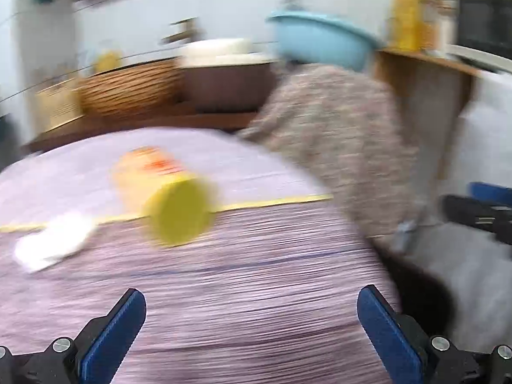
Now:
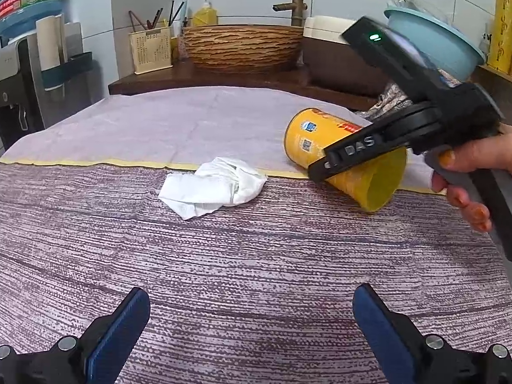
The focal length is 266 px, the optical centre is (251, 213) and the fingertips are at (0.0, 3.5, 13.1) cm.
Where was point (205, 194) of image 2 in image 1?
[48, 249]
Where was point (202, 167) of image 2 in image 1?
[49, 226]
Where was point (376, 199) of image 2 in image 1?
[177, 231]
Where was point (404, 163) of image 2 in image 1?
[202, 186]
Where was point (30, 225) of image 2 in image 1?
out of view
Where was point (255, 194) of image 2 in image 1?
[85, 242]
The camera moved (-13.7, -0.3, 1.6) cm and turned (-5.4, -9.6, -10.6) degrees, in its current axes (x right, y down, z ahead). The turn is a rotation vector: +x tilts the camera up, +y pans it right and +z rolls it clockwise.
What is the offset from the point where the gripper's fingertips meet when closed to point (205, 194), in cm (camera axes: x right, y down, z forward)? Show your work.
Match in image 1: (48, 249)
Lens distortion: too large to triangulate
Depth: about 22.7 cm
Right of the camera = (x - centre x) * depth / focal length = (205 - 251) * 22.7 / 266 = -3.9 cm
Down from the camera = (y - centre y) * depth / focal length = (194 - 213) * 22.7 / 266 = -1.6 cm
Offset = (right, down, depth) - fingertips = (-3.9, -1.6, 22.7) - (0.0, 3.5, 13.1) = (-3.9, -5.1, 9.6) cm
Between the fingers? no
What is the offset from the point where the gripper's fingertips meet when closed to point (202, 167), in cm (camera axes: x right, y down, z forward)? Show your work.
Match in image 1: (49, 226)
Lens distortion: too large to triangulate
Depth: about 25.8 cm
Right of the camera: about -4.9 cm
Down from the camera: about -4.6 cm
Offset = (right, down, depth) - fingertips = (-4.9, -4.6, 25.8) - (0.0, 3.5, 13.1) = (-4.9, -8.1, 12.7) cm
Between the fingers? no
